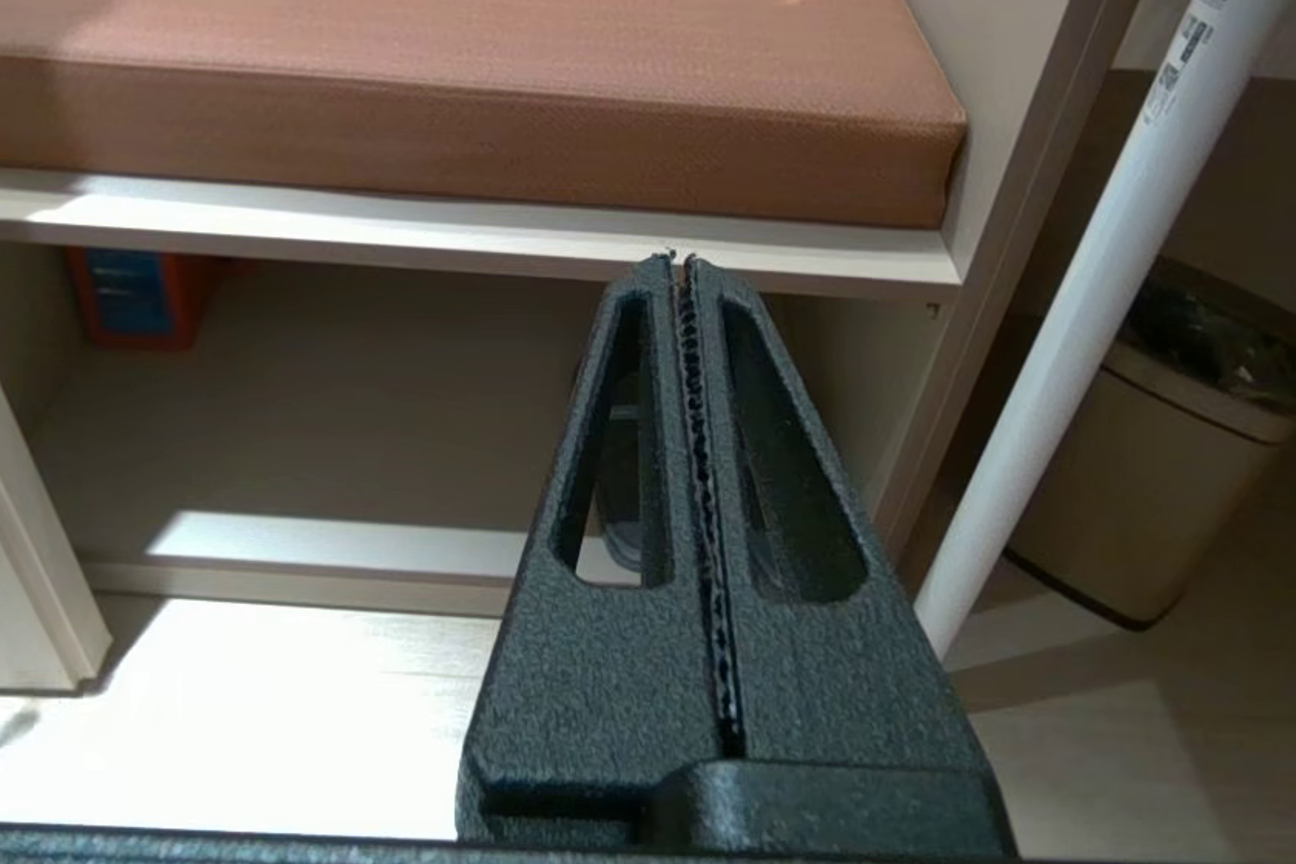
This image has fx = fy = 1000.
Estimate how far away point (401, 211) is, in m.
0.667
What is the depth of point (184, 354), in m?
1.048
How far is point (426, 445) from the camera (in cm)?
98.5
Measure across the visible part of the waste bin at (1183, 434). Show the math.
Actual size ≈ 32.5 cm
Edges: (1093, 608), (1255, 297)
Apparent size = √((1255 - 1093)² + (608 - 297)²) = 351 px
